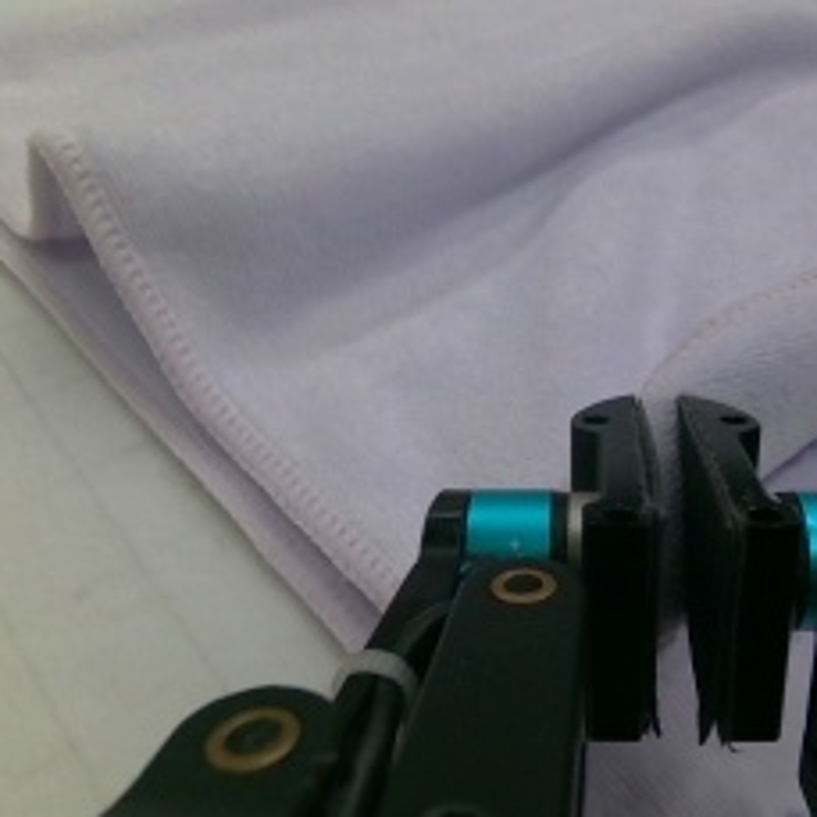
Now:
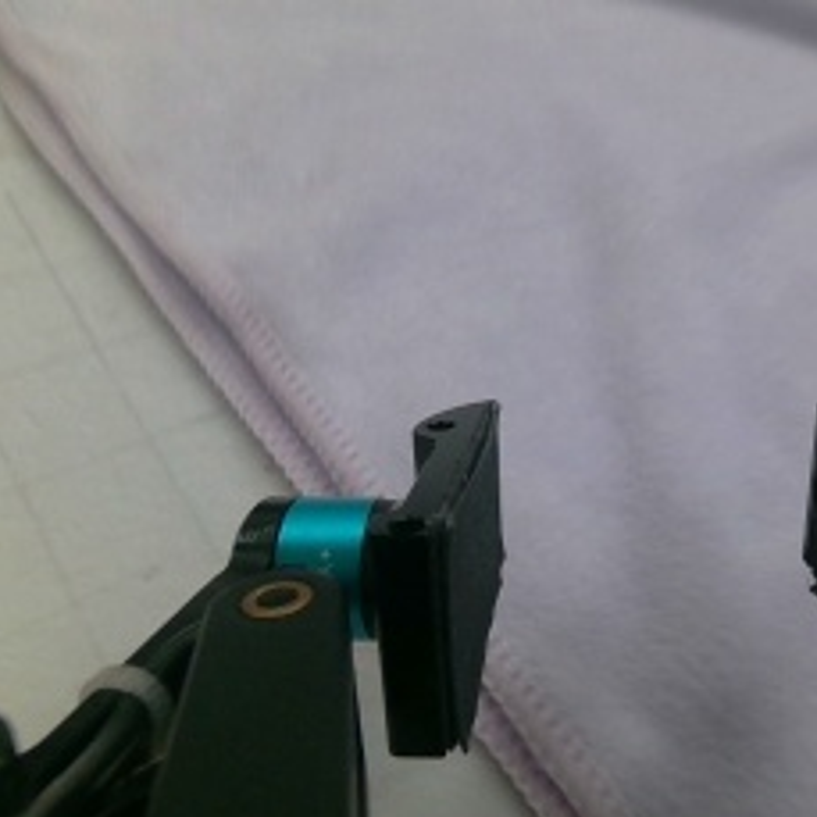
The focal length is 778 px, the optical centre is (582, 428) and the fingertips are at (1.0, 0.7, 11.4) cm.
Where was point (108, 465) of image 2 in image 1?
[41, 502]
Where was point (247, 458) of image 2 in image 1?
[174, 480]
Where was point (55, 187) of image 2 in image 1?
out of view
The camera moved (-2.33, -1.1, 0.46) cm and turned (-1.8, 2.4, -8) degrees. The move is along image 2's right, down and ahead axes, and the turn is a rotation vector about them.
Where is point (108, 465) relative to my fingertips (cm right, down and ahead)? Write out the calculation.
Match in image 1: (41, 502)
Lens distortion: small
With the camera's turn undone = (41, 502) rotated by (1.8, -2.4, 8) degrees = (-12, 399)
Disparity in x = -12 - 108 = -120 px
Pixels from centre = -12 - 582 = -594 px
Depth = (focal length * move right - pixels from centre * move ahead) / disparity = (778 * (-2.33) - (-594) * 0.46) / (-120) = (-1812.74 - (-273.24)) / (-120) = -1539.5 / (-120) = 12.8 cm
Right of the camera = (x - centre x) * depth / focal length = (108 - 582) * 12.8 / 778 = -7.8 cm
Down from the camera = (y - centre y) * depth / focal length = (465 - 428) * 12.8 / 778 = 0.6 cm
From the fingertips = (right, down, depth) - fingertips = (-7.8, 0.6, 12.8) - (1.0, 0.7, 11.4) = (-8.8, -0.1, 1.4) cm
Between the fingers? no
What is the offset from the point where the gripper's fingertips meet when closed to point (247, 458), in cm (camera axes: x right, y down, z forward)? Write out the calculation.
Match in image 1: (174, 480)
Lens distortion: small
With the camera's turn undone = (174, 480) rotated by (1.8, -2.4, 8) degrees = (130, 396)
Disparity in x = 130 - 247 = -117 px
Pixels from centre = 130 - 582 = -452 px
Depth = (focal length * move right - pixels from centre * move ahead) / disparity = (778 * (-2.33) - (-452) * 0.46) / (-117) = (-1812.74 - (-207.92)) / (-117) = -1604.82 / (-117) = 13.7 cm
Right of the camera = (x - centre x) * depth / focal length = (247 - 582) * 13.7 / 778 = -5.9 cm
Down from the camera = (y - centre y) * depth / focal length = (458 - 428) * 13.7 / 778 = 0.5 cm
From the fingertips = (right, down, depth) - fingertips = (-5.9, 0.5, 13.7) - (1.0, 0.7, 11.4) = (-6.9, -0.2, 2.3) cm
Between the fingers? no
